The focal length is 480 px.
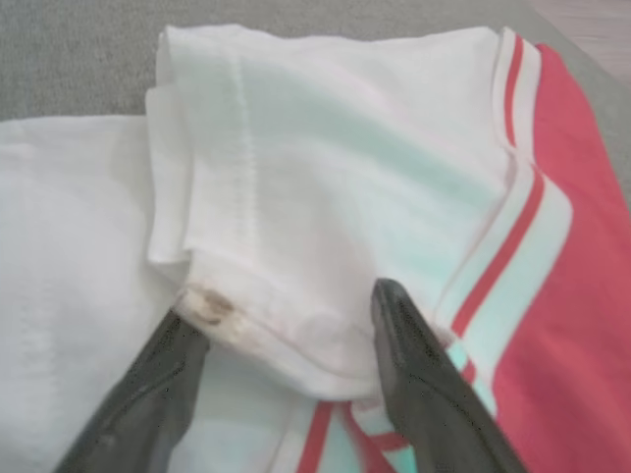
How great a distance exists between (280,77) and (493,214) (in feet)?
0.224

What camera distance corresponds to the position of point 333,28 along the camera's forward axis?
0.230 metres

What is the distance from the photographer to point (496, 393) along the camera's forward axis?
113 mm

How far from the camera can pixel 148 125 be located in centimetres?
13.9

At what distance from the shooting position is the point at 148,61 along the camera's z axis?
0.183m

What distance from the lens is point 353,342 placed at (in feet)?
0.349

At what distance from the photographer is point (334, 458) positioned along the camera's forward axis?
0.096 meters

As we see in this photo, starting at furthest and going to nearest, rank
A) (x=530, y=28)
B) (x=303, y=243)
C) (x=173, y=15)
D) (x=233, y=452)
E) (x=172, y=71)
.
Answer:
(x=530, y=28) > (x=173, y=15) > (x=172, y=71) > (x=303, y=243) > (x=233, y=452)

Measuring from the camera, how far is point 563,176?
156 mm

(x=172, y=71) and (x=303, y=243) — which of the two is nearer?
(x=303, y=243)

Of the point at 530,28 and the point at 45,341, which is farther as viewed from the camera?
the point at 530,28

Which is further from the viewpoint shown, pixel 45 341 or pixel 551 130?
pixel 551 130

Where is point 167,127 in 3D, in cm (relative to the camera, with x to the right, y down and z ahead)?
(-4.3, -3.2, 13.9)

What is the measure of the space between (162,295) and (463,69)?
0.406ft

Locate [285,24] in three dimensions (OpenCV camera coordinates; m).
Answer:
(-0.014, -0.096, 0.222)

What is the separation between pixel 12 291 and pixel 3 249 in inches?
0.50

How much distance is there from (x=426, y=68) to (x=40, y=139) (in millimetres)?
121

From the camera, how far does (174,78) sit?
0.144m

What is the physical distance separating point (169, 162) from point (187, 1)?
0.392 feet

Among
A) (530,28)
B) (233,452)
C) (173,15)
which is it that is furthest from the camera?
(530,28)

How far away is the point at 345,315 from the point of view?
0.110 m

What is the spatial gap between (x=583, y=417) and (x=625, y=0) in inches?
67.84

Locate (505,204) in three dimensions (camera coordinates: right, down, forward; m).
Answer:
(0.051, -0.008, 0.133)
